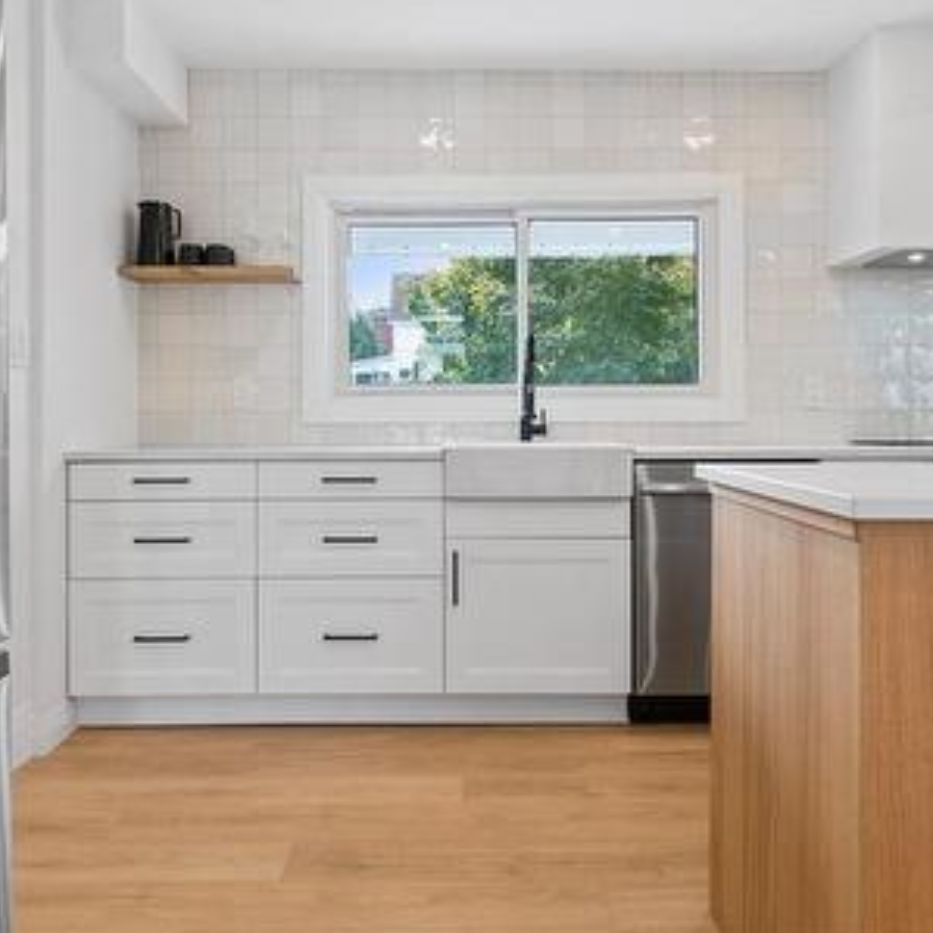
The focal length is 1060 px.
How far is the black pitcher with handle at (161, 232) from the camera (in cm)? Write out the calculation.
Edges: (157, 199), (157, 266)
True size ≈ 23.8 cm
Size in the image = 266 − 199 = 67 px
Depth = focal length × true size / size in the image = 1060 × 23.8 / 67 = 376.5 cm
